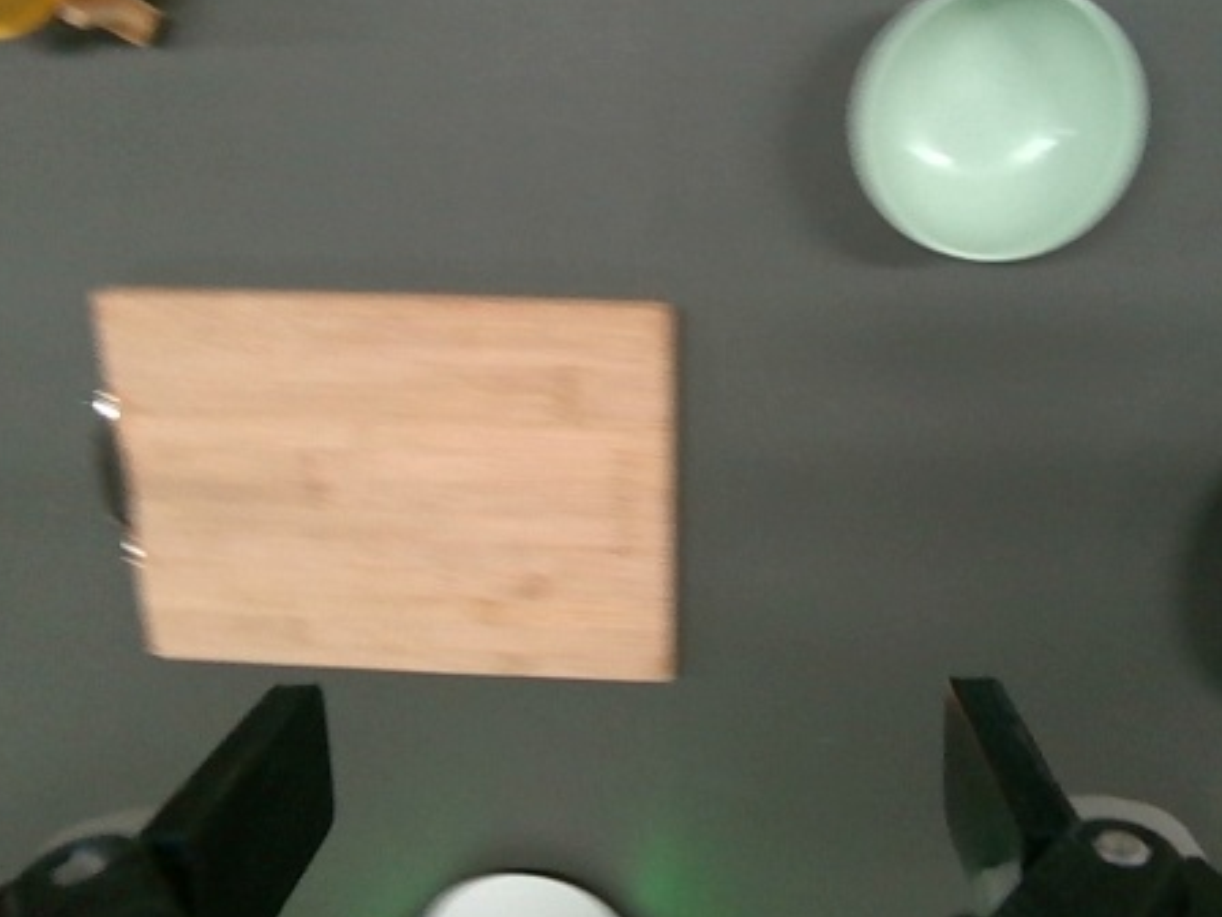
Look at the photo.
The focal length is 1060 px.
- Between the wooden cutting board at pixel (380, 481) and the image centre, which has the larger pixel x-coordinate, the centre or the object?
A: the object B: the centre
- B: the centre
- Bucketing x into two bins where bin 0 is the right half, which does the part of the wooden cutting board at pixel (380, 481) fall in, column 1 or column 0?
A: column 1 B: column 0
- A: column 1
